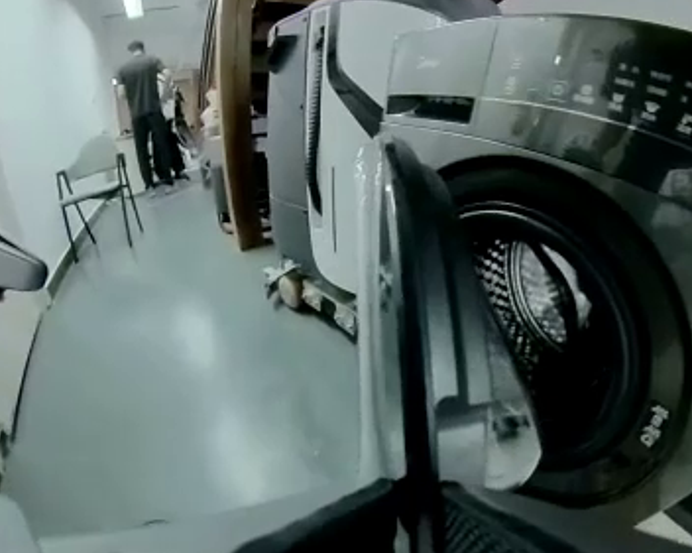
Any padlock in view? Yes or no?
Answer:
No
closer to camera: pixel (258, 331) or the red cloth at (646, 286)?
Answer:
No red cloth visible
